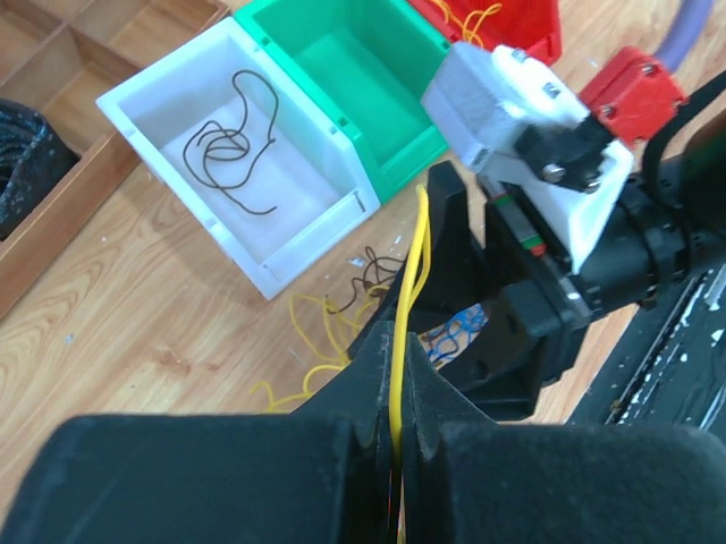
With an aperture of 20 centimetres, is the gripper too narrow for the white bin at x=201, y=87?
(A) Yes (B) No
B
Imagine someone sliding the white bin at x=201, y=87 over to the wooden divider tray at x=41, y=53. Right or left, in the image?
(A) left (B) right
A
